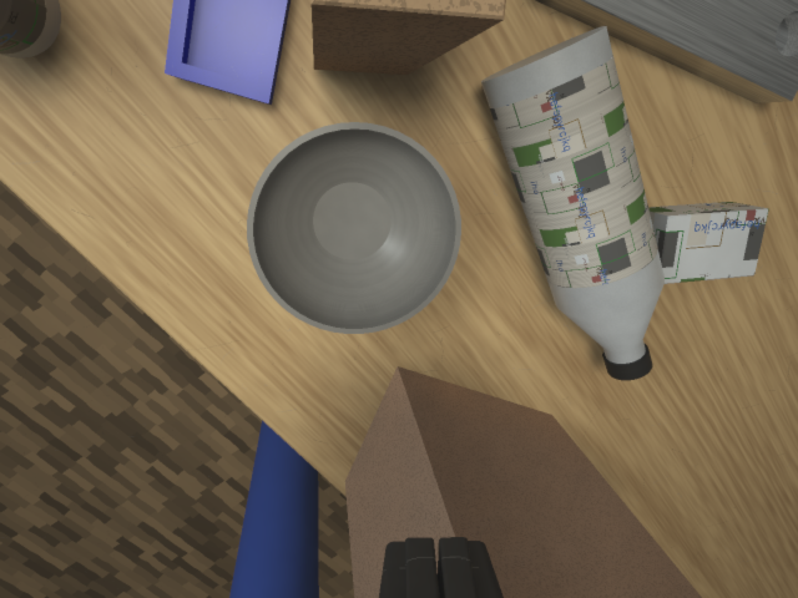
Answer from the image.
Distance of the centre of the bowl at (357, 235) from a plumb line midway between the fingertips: 4.2 centimetres
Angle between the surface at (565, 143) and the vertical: 65 deg
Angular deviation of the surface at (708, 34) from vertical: 90 deg
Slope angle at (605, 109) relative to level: 17 deg
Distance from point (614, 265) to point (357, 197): 15.8 centimetres
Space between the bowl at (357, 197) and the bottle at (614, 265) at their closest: 3.9 centimetres
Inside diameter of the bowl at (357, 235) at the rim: 11.3 centimetres
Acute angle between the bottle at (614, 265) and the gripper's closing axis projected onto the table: 66 deg
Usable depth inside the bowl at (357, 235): 4.2 centimetres
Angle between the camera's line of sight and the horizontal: 69 deg
